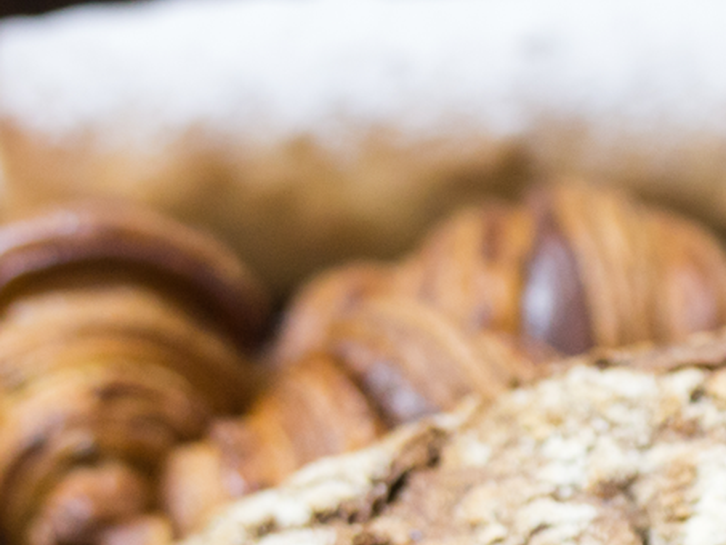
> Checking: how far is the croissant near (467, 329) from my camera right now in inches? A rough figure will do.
21 inches.
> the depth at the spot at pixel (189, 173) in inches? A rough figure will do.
24 inches.
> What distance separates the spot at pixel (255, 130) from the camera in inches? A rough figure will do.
24 inches.
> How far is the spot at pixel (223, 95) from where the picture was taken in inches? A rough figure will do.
24 inches.
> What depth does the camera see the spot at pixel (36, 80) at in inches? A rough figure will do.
24 inches.
